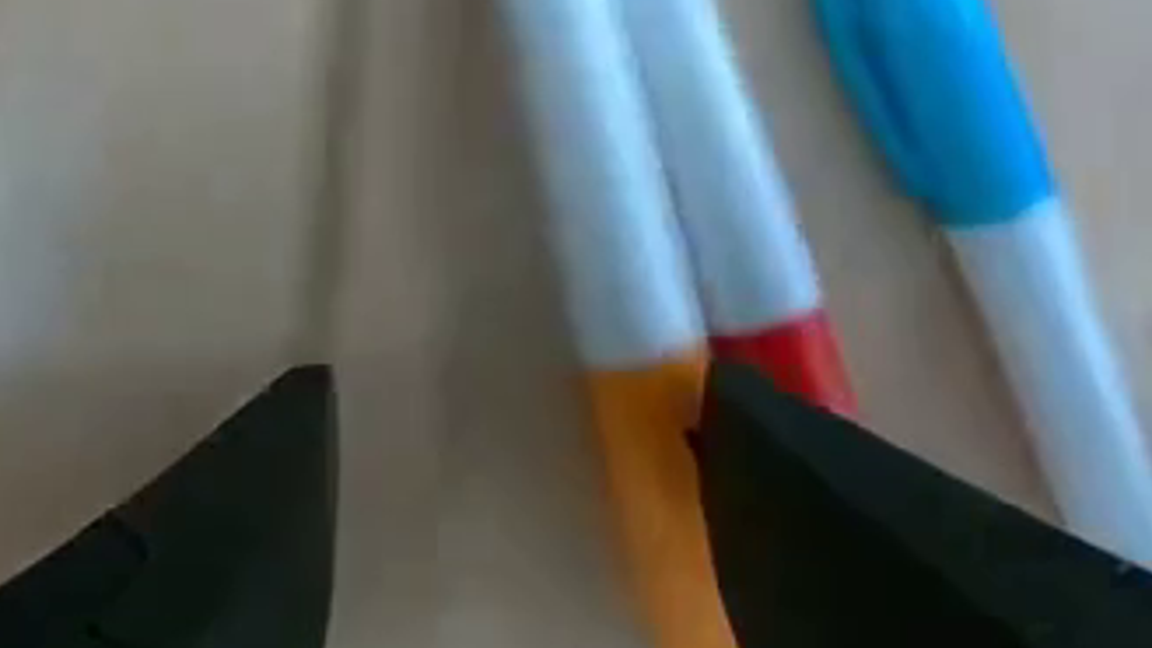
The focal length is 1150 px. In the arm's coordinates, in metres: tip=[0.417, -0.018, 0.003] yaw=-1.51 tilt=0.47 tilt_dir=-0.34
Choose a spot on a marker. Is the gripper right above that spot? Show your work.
Marker: at (614, 225)
Spot straight below the gripper: (512, 420)
Error right in the picture ≈ 0.007 m
Error up in the picture ≈ 0.021 m
Picture right, in the arm's axes = (cos(yaw), sin(yaw)) = (cos(-1.51), sin(-1.51)) = (0.061, -0.998)
Picture up, in the arm's axes = (-sin(yaw), cos(yaw)) = (0.998, 0.061)
Move = error right · picture right + error up · picture up = 0.007 · (0.061, -0.998) + 0.021 · (0.998, 0.061) = (0.021, -0.006) m
Goal = tip + move = (0.417, -0.018) + (0.021, -0.006) = (0.438, -0.024) m
Length of the move = √(0.021² + (-0.006)²) = 0.022 m
Lined up (within 0.02 m)? 0.022 ≥ 0.02, so no
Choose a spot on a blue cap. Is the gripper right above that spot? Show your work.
Blue cap: at (908, 26)
Spot straight below the gripper: (512, 420)
Error right in the picture ≈ 0.041 m
Error up in the picture ≈ 0.042 m
Picture right, in the arm's axes = (cos(yaw), sin(yaw)) = (cos(-1.51), sin(-1.51)) = (0.061, -0.998)
Picture up, in the arm's axes = (-sin(yaw), cos(yaw)) = (0.998, 0.061)
Move = error right · picture right + error up · picture up = 0.041 · (0.061, -0.998) + 0.042 · (0.998, 0.061) = (0.044, -0.038) m
Goal = tip + move = (0.417, -0.018) + (0.044, -0.038) = (0.461, -0.056) m
Length of the move = √(0.044² + (-0.038)²) = 0.058 m
Lined up (within 0.02 m)? 0.058 ≥ 0.02, so no
